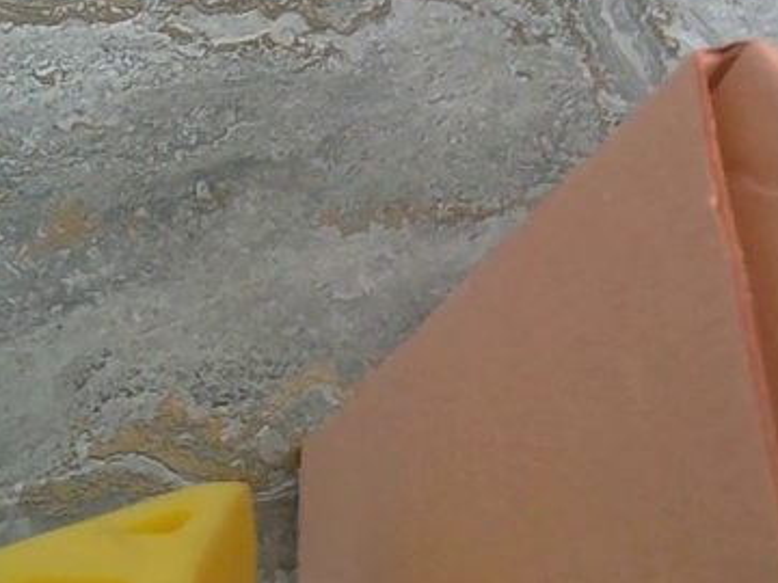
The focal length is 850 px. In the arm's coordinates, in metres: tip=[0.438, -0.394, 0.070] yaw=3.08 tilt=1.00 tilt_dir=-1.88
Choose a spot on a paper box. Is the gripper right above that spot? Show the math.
Paper box: at (731, 426)
Spot straight below the gripper: (400, 529)
Gap right in the image ~ 0.007 m
Gap up in the image ~ 0.000 m
Image right, in the arm's axes = (cos(yaw), sin(yaw)) = (cos(3.08), sin(3.08)) = (-0.998, 0.062)
Image up, in the arm's axes = (-sin(yaw), cos(yaw)) = (-0.062, -0.998)
Move = gap right * image right + gap up * image up = 0.007 * (-0.998, 0.062) + 0.000 * (-0.062, -0.998) = (-0.007, 0.000) m
New position = tip + move = (0.438, -0.394) + (-0.007, 0.000) = (0.431, -0.394) m
Length of the move = sqrt((-0.007)**2 + 0.000**2) = 0.007 m
Lined up (within 0.02 m)? 0.007 < 0.02, so yes
